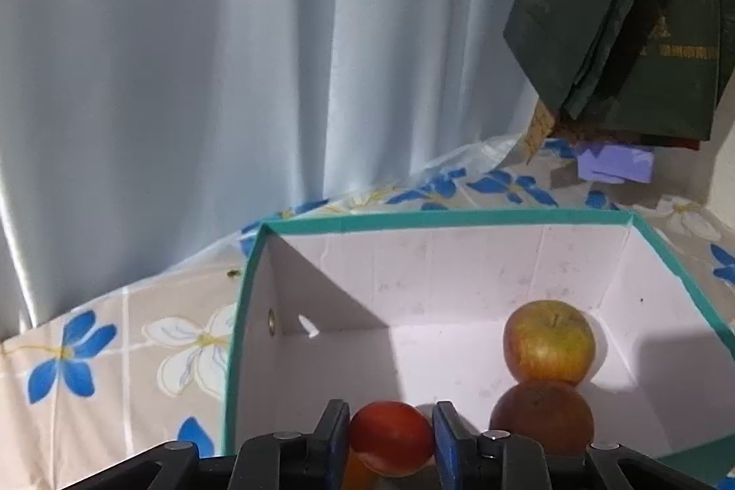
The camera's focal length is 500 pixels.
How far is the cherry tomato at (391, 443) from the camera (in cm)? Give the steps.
Actual size ≈ 2.3 cm
Opposite edges: (391, 401), (391, 477)
Size in pixels = 477 - 401 = 76 px
Distance from the camera = focal length × actual size / size in pixels = 500 × 2.3 / 76 = 15.1 cm
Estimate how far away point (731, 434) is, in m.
0.198
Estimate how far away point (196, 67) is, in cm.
38.9
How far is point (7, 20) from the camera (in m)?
0.236
